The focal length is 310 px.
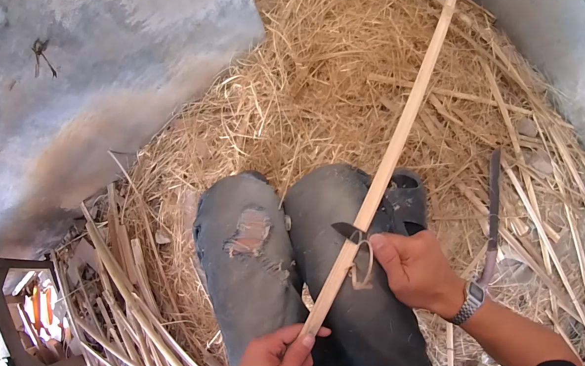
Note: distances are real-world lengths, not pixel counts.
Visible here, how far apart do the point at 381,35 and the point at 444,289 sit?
72.6 cm

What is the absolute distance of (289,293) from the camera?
36.0cm

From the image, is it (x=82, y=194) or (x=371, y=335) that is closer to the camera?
(x=371, y=335)

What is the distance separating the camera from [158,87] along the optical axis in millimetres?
726

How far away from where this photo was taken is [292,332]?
32.4cm

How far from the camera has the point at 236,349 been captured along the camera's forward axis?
1.221ft

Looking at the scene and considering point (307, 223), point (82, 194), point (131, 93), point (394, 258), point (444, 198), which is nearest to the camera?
point (394, 258)

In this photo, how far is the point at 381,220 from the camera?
37.3 cm

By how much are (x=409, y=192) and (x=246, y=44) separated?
23.49 inches

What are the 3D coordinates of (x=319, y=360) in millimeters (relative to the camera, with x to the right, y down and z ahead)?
(36, 298, 447)

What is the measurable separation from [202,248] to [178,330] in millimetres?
651

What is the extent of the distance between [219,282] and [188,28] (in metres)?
0.568

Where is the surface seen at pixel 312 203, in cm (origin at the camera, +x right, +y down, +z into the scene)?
(2.3, 2.3, 34.7)

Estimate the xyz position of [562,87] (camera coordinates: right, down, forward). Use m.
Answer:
(0.868, -0.293, 0.661)

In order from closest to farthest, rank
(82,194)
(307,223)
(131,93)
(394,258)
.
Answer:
(394,258) < (307,223) < (131,93) < (82,194)

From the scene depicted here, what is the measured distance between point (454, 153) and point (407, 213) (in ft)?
0.703

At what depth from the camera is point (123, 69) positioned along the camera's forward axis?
1.959 ft

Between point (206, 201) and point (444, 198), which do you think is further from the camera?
point (444, 198)

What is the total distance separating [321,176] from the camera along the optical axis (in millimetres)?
369

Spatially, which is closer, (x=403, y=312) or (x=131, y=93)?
(x=403, y=312)

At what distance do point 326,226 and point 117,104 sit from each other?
64.5cm

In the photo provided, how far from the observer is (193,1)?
55.8 centimetres

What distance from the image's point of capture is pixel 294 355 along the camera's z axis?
0.992ft
